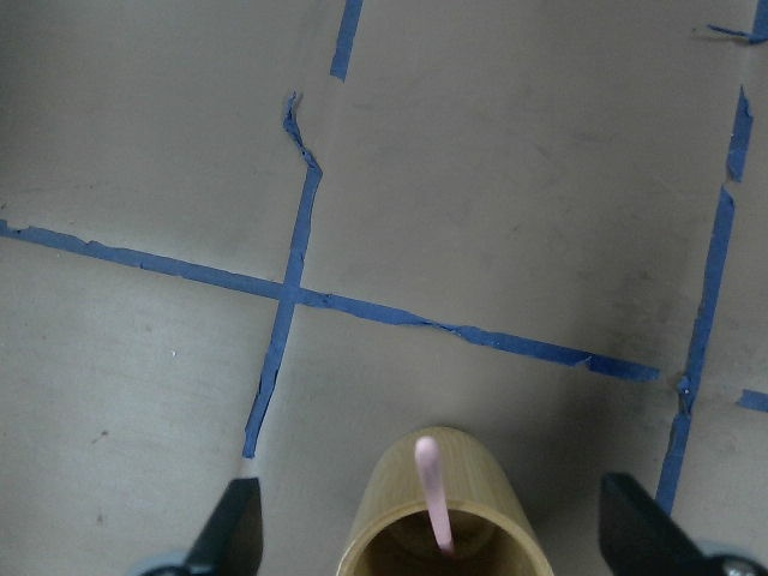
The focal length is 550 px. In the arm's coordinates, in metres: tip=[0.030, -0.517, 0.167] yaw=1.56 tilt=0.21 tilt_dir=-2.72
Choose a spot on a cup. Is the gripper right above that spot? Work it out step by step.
Cup: at (390, 543)
Spot straight below the gripper: (434, 415)
Offset right in the image: about -0.026 m
Offset up in the image: about -0.067 m
Image right, in the arm's axes = (cos(yaw), sin(yaw)) = (cos(1.56), sin(1.56)) = (0.011, 1.000)
Image up, in the arm's axes = (-sin(yaw), cos(yaw)) = (-1.000, 0.011)
Move = offset right * image right + offset up * image up = -0.026 * (0.011, 1.000) + (-0.067) * (-1.000, 0.011) = (0.067, -0.027) m
New position = tip + move = (0.030, -0.517) + (0.067, -0.027) = (0.097, -0.544) m
Length of the move = sqrt(0.067^2 + (-0.027)^2) = 0.072 m
Lined up (within 0.02 m)? 0.072 >= 0.02, so no
